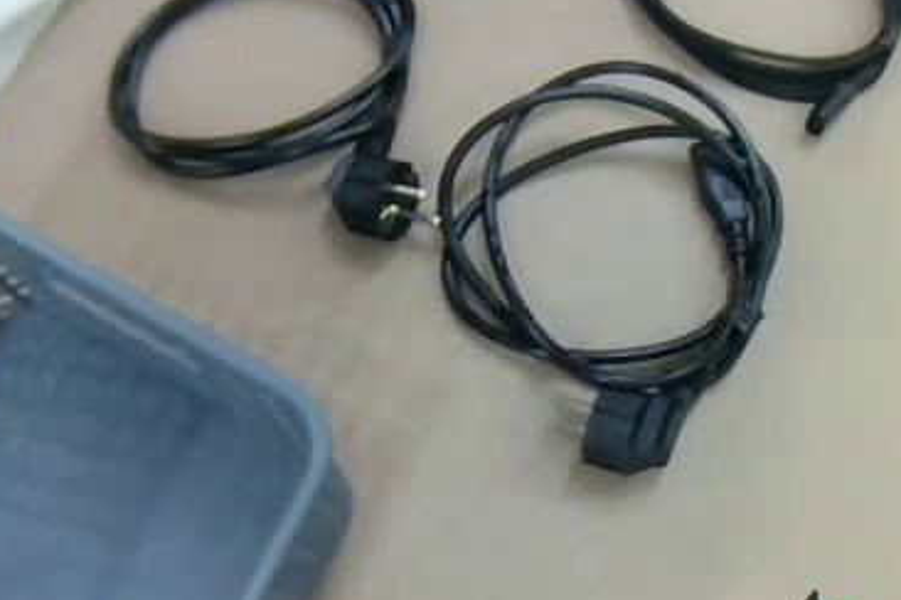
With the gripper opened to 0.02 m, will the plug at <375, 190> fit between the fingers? nope
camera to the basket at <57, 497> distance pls 0.366 m
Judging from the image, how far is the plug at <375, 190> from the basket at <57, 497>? 0.204 m
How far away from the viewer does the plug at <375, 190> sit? 0.376 m
